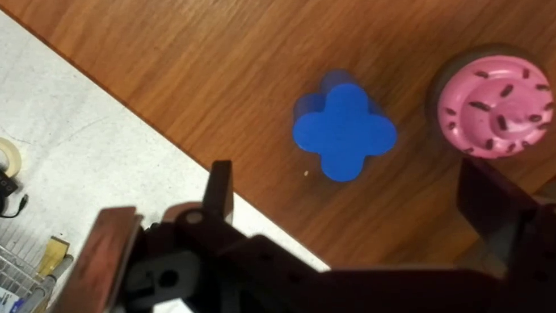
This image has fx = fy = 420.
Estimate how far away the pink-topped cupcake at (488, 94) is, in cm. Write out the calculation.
True size ~ 4.0 cm
Opposite edges: (473, 59), (514, 153)
Apparent size = sqrt((514 - 473)**2 + (153 - 59)**2) = 103 px
Distance from the camera = focal length * true size / apparent size = 420 * 4.0 / 103 = 16.3 cm
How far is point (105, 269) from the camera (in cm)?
9.3
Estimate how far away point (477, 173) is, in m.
0.146
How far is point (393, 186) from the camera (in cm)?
22.2
